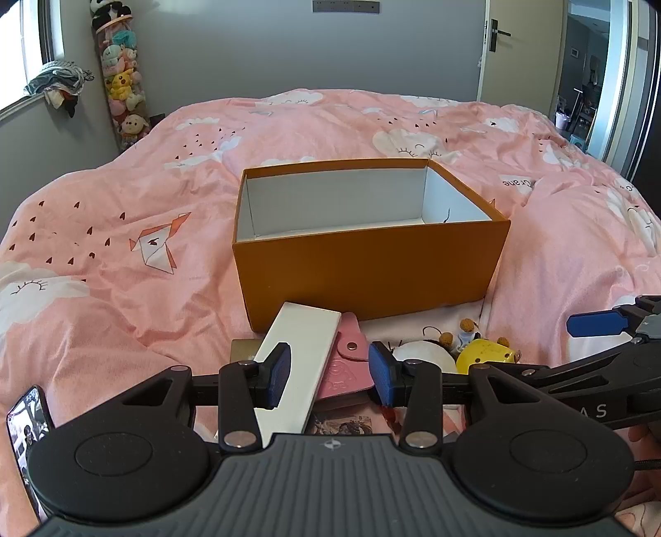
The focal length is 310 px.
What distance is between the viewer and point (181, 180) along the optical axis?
536 mm

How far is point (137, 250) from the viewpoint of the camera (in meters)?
0.409

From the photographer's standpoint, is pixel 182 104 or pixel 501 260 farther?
pixel 182 104

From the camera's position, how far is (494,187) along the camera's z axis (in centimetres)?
51.2

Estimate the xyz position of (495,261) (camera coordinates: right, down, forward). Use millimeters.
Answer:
(197, -18, 335)

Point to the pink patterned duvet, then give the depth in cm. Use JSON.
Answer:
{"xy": [124, 231], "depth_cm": 42.5}

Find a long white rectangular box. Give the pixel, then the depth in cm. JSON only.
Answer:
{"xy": [304, 359], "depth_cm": 25.3}

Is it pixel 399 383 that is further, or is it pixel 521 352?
pixel 521 352

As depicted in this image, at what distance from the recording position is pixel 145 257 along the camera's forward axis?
1.317ft

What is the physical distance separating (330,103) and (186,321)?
0.981 meters

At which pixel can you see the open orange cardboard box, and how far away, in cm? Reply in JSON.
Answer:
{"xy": [368, 264], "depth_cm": 30.9}

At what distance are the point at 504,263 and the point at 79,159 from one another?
79.52 inches

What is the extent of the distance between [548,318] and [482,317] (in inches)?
3.52

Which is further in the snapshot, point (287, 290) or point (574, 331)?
point (287, 290)

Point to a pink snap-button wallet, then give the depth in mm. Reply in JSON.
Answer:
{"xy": [344, 364], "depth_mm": 278}

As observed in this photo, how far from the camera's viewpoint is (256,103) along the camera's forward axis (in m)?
1.038

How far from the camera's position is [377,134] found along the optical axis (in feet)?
2.192

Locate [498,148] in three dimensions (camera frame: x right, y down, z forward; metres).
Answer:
(0.490, -0.372, 0.751)

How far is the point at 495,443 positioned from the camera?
0.053 m

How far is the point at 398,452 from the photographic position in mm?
57

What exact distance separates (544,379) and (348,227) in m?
0.426
